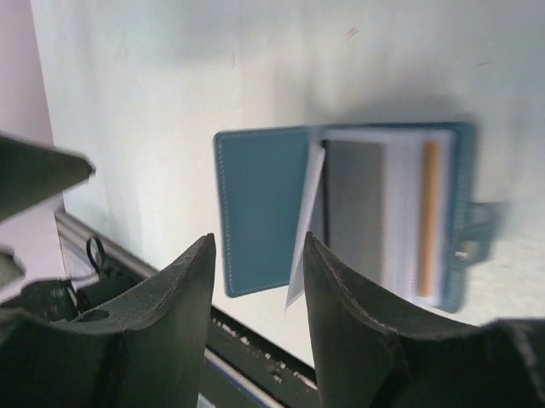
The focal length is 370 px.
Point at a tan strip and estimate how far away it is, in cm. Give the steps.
Location: (430, 148)
Endpoints: (425, 296), (432, 142)
Span in pixels = √((432 − 425)² + (296 − 142)²) = 154 px
Real span ≈ 8.2 cm
Distance = focal length × real span ÷ span in pixels = 370 × 8.2 ÷ 154 = 19.7 cm
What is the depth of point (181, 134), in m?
0.356
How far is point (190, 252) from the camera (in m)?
0.122
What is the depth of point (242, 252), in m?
0.226
